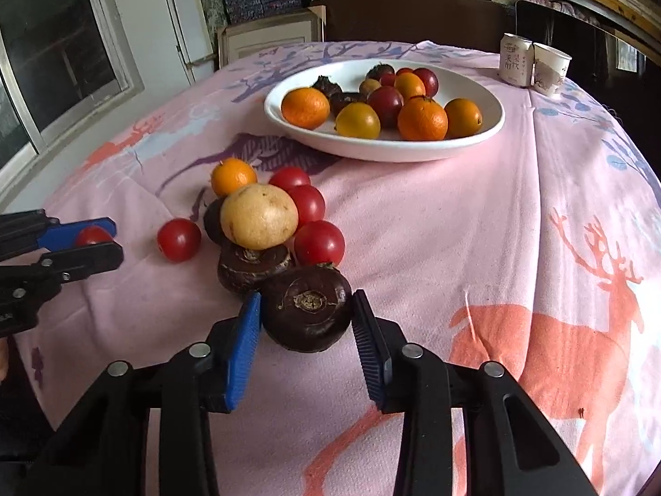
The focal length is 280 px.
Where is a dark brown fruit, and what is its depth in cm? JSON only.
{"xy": [306, 303], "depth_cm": 11.2}
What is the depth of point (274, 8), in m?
1.199
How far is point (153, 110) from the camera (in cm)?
46.7
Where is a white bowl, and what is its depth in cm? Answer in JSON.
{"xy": [387, 149], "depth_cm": 18.8}
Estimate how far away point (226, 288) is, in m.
0.150
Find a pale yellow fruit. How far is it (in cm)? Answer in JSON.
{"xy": [258, 215], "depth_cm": 13.9}
